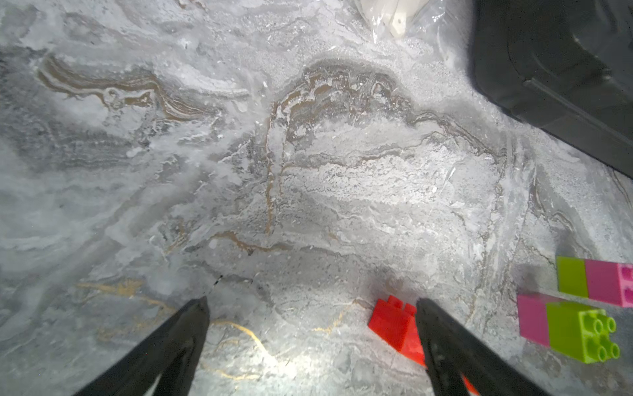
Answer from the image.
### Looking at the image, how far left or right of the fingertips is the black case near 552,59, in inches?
right: 6.7

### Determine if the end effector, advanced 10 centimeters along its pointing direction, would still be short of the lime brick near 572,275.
no

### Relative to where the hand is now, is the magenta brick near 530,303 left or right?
right

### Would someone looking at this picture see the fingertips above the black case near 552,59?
no

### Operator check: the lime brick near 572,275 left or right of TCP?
right

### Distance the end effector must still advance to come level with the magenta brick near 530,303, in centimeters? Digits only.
6.1

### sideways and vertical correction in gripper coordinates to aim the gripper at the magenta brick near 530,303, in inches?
right: 7.2 and down: 3.0

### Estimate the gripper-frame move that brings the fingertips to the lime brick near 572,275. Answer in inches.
right: 9.4, down: 2.8 and forward: 3.3

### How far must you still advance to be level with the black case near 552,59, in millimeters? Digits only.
113

